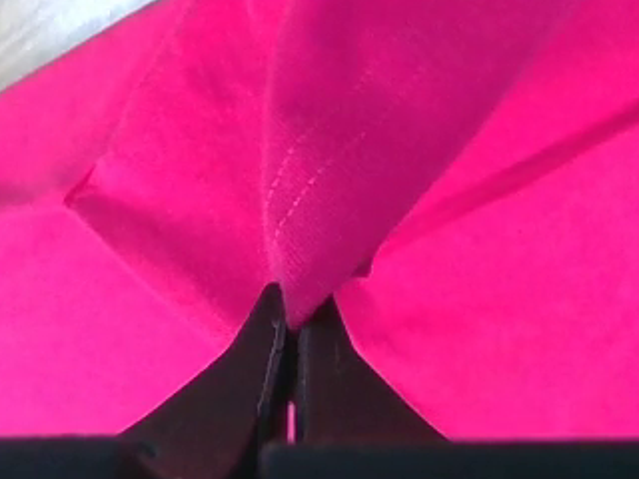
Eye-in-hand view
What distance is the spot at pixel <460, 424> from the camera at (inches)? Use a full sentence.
The camera sees the spot at pixel <460, 424> at a depth of 11.9 inches.
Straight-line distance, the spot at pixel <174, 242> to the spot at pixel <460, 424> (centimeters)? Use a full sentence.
Measured in 3D, the distance from the spot at pixel <174, 242> to the spot at pixel <460, 424> is 12.8 centimeters.
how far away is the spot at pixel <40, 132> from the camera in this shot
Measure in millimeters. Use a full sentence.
The spot at pixel <40, 132> appears at a camera distance of 286 millimeters.
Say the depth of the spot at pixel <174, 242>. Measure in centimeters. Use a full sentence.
From where the picture was taken, the spot at pixel <174, 242> is about 29.1 centimeters away.
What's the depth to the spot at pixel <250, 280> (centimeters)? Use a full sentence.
From where the picture was taken, the spot at pixel <250, 280> is about 28.8 centimeters away.
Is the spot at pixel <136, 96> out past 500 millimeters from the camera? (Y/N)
N.
